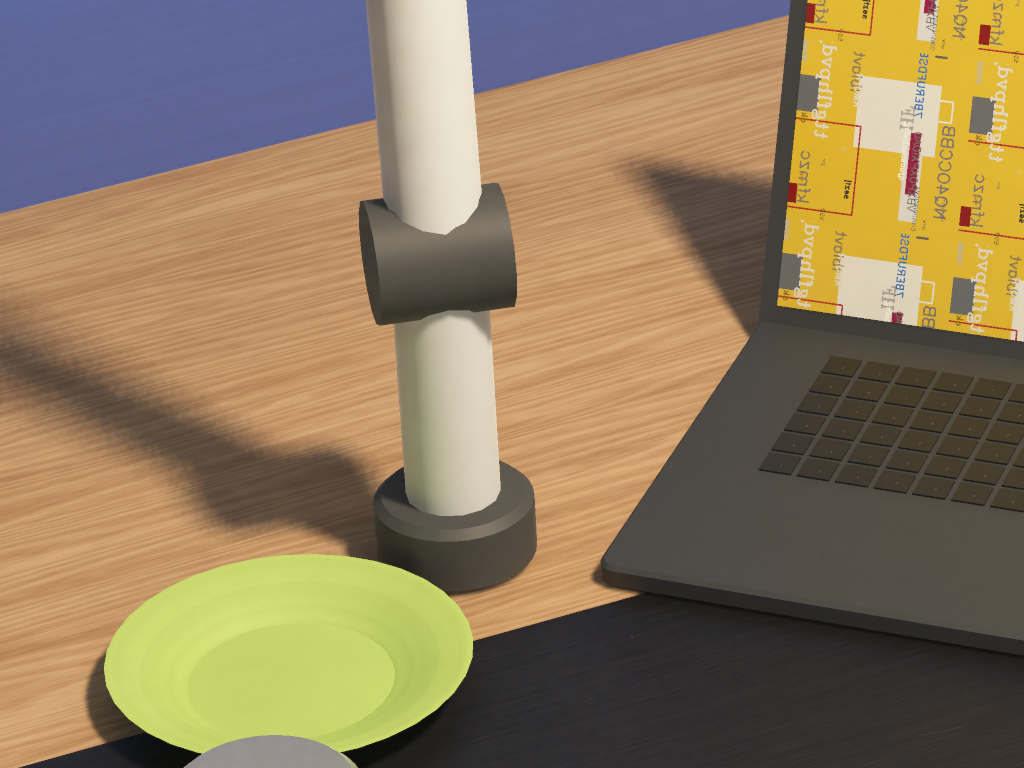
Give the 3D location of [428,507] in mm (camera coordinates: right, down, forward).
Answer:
(-39, 57, 2194)

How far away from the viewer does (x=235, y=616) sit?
217.7 cm

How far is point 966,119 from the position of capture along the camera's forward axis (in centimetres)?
232.6

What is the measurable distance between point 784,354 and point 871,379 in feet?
0.165

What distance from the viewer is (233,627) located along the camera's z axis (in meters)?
2.173

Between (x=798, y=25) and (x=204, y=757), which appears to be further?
(x=798, y=25)

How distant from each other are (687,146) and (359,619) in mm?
492

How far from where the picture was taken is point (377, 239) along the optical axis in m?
2.117

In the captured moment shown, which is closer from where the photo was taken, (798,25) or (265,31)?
(798,25)

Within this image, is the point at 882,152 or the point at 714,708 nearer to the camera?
the point at 714,708

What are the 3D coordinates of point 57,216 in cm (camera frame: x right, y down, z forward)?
(-24.3, -8.9, 253.8)

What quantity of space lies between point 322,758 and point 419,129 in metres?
0.284

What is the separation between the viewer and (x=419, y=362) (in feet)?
7.068

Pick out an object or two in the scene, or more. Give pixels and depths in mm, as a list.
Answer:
- plate (289, 653): 2156 mm

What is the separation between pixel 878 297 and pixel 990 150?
0.307 ft

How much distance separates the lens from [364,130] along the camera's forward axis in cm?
260.6

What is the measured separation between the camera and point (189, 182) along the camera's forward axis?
256.4 cm

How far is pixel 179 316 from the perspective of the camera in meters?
2.438
